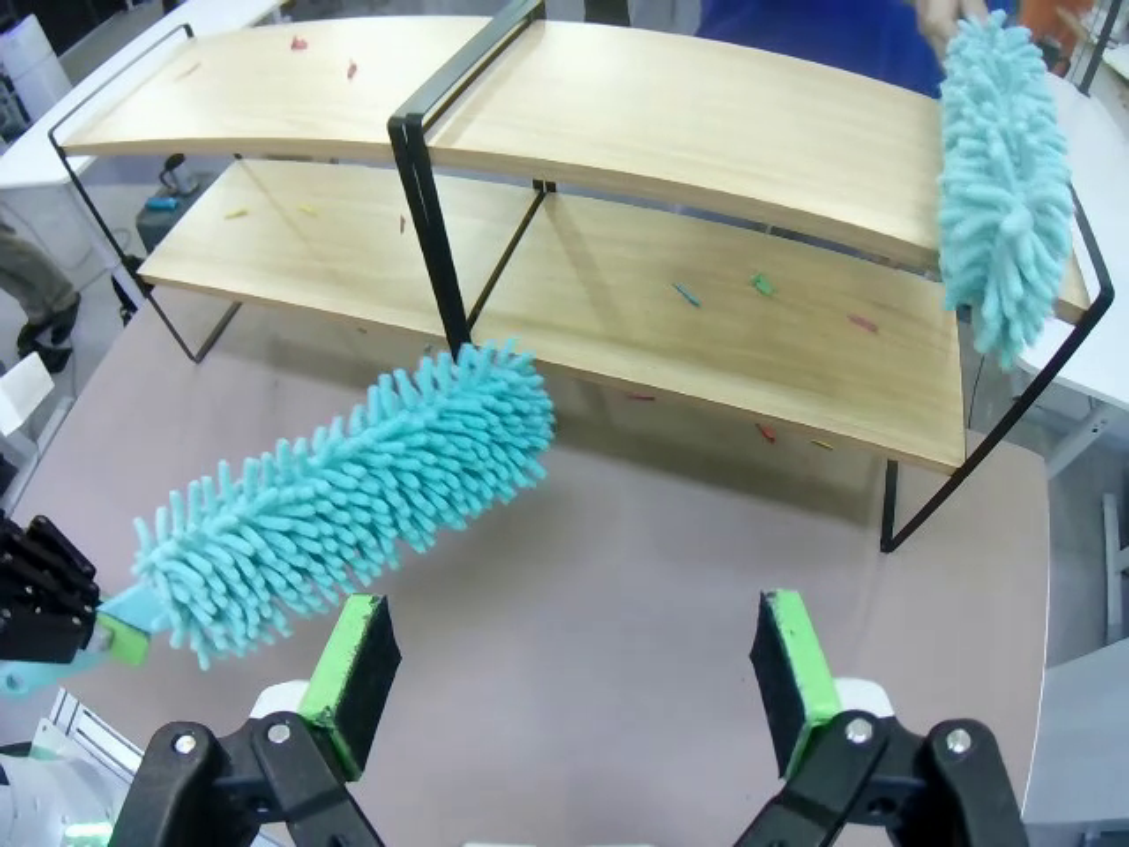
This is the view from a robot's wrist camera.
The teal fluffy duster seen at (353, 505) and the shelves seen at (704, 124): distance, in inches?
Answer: About 11.7 inches.
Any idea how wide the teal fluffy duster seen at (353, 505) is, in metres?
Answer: About 0.091 metres.
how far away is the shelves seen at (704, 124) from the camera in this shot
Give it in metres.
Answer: About 0.333 metres.
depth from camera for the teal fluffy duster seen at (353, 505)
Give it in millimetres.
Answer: About 347 millimetres.
